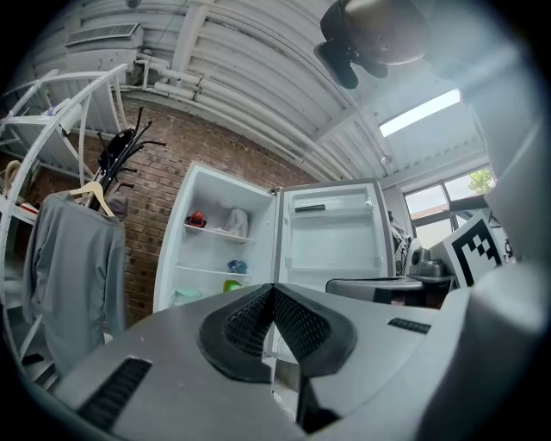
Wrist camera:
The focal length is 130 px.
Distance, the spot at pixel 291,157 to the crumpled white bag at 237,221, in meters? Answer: About 1.416 meters, straight-line.
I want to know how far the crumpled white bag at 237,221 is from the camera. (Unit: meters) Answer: About 0.830 meters from the camera.
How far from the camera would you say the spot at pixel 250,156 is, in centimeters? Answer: 147.0 centimeters or so.
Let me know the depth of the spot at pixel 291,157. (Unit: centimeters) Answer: It's roughly 177.9 centimeters from the lens.
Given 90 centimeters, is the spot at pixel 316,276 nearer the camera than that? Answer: yep
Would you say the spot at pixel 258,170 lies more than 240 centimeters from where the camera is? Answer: nope
